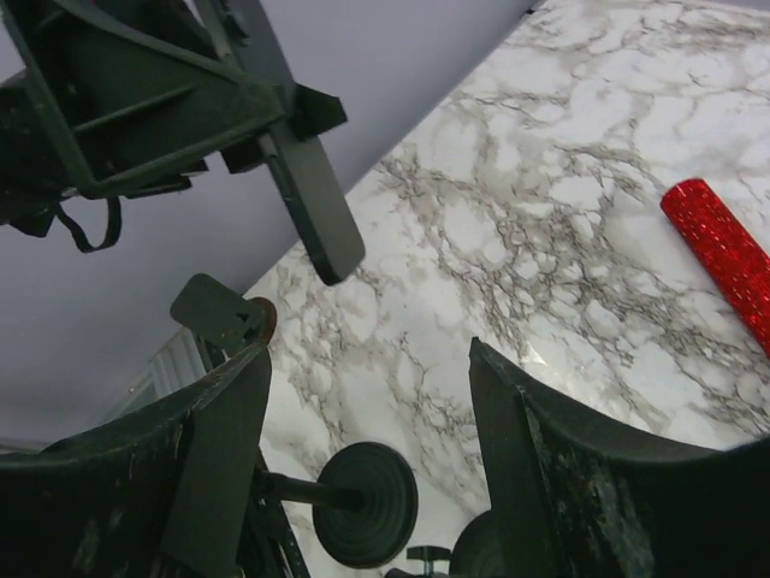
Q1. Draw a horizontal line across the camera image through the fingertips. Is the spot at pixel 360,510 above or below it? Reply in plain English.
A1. In the camera image, the spot at pixel 360,510 is below the fingertips.

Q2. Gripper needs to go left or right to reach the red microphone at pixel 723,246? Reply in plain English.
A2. For alignment with the red microphone at pixel 723,246, the direction of travel is right.

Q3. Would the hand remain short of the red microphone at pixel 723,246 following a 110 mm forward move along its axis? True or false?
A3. true

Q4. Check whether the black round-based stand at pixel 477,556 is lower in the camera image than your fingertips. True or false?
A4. True.

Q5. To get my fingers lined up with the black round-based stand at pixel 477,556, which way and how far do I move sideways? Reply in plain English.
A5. The side-to-side move that centers the gripper on the black round-based stand at pixel 477,556 is 8 cm right.

